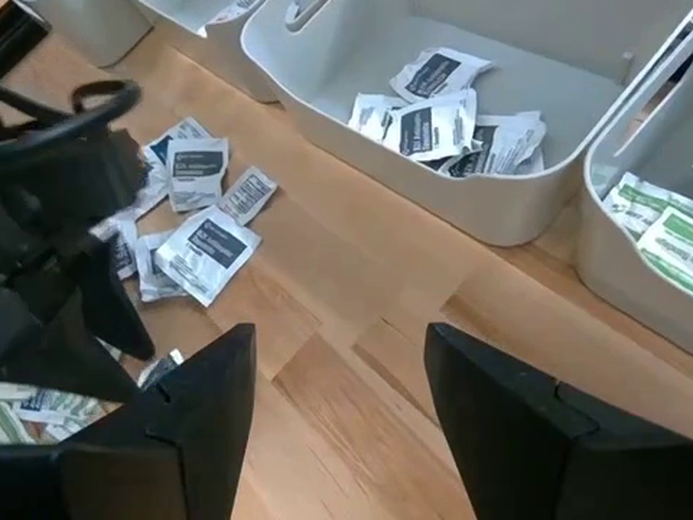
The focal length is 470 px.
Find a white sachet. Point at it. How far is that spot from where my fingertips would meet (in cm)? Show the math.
Where the fingertips would meet: pixel (347, 340), depth ≈ 10.9 cm
White sachet: pixel (210, 247), depth ≈ 30.7 cm
Forward = object depth − fingertip depth = 30.7 − 10.9 = 19.8 cm
Right of the fingertips ≈ -7.1 cm
Down from the fingertips ≈ -2.7 cm
Total distance = √(forward² + right² + down²) = √(19.8² + (-7.1)² + (-2.7)²) = 21.2 cm
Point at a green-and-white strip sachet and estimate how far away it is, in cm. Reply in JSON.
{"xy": [685, 247], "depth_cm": 19.4}
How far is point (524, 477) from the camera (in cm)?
6.8
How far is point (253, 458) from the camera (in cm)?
24.8
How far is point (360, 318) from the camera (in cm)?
26.1
